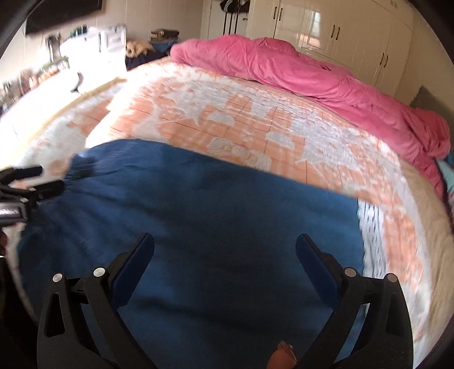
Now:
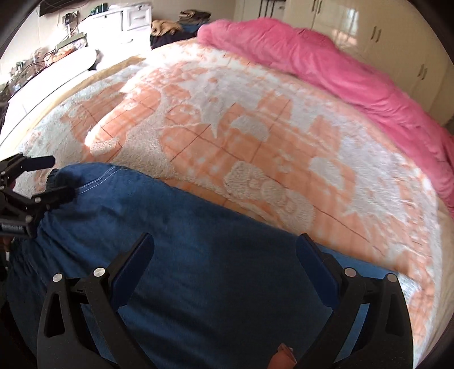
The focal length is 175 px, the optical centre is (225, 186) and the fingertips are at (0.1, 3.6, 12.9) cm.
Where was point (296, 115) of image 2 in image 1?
[255, 108]
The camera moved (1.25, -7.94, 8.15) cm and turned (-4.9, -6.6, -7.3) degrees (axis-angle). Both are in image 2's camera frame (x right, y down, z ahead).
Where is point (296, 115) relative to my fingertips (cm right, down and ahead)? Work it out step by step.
In image 1: (255, 108)
Lens distortion: large, but it has little effect on this depth
Without the rotation = (255, 108) rotated by (4.9, 6.6, 7.3) degrees = (290, 93)
Disparity in y = 93 - 115 = -22 px
Pixels from centre = 93 - 186 = -93 px
Depth = (focal length · move down - pixels from centre · move ahead) / disparity = (175 · (-7.94) - (-93) · 8.15) / (-22) = (-1389.5 - (-757.95)) / (-22) = -631.55 / (-22) = 28.7 cm
Right of the camera ≈ 13.2 cm
Down from the camera ≈ -13.3 cm
Offset = (right, down, depth) - fingertips = (13.2, -13.3, 28.7) - (0.1, 3.6, 12.9) = (13.1, -16.9, 15.8) cm
Between the fingers? no
